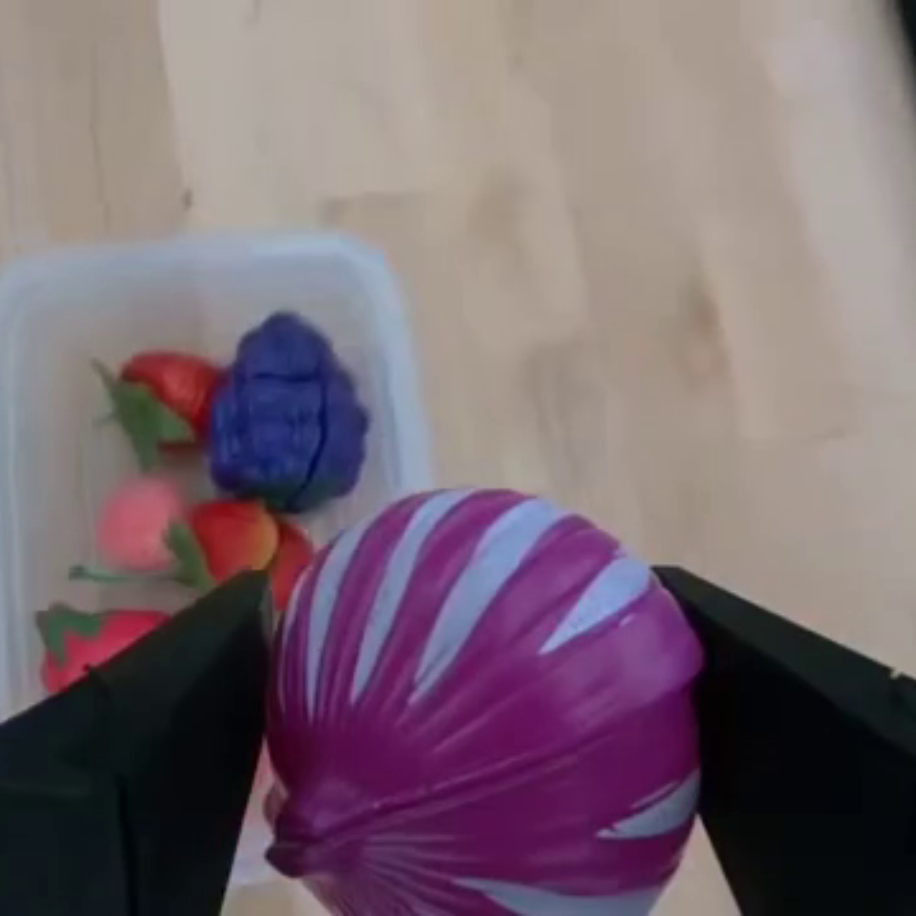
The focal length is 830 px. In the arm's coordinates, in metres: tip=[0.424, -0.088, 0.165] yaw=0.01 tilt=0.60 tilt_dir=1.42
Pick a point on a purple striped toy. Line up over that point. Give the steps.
Purple striped toy: at (484, 721)
Spot straight below the gripper: (457, 605)
Error right in the picture ≈ -0.003 m
Error up in the picture ≈ -0.013 m
Picture right, in the arm's axes = (cos(yaw), sin(yaw)) = (cos(0.01), sin(0.01)) = (1.000, 0.010)
Picture up, in the arm's axes = (-sin(yaw), cos(yaw)) = (-0.010, 1.000)
Move = error right · picture right + error up · picture up = -0.003 · (1.000, 0.010) + (-0.013) · (-0.010, 1.000) = (-0.003, -0.013) m
New position = tip + move = (0.424, -0.088) + (-0.003, -0.013) = (0.421, -0.101) m
Distance to move = √((-0.003)² + (-0.013)²) = 0.013 m
Lined up already (within 0.02 m)? 0.013 < 0.02, so yes
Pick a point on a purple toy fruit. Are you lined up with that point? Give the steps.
Purple toy fruit: at (286, 410)
Spot straight below the gripper: (457, 605)
Error right in the picture ≈ -0.024 m
Error up in the picture ≈ 0.062 m
Picture right, in the arm's axes = (cos(yaw), sin(yaw)) = (cos(0.01), sin(0.01)) = (1.000, 0.010)
Picture up, in the arm's axes = (-sin(yaw), cos(yaw)) = (-0.010, 1.000)
Move = error right · picture right + error up · picture up = -0.024 · (1.000, 0.010) + 0.062 · (-0.010, 1.000) = (-0.025, 0.062) m
New position = tip + move = (0.424, -0.088) + (-0.025, 0.062) = (0.399, -0.026) m
Distance to move = √((-0.025)² + 0.062²) = 0.067 m
Lined up (within 0.02 m)? 0.067 ≥ 0.02, so no
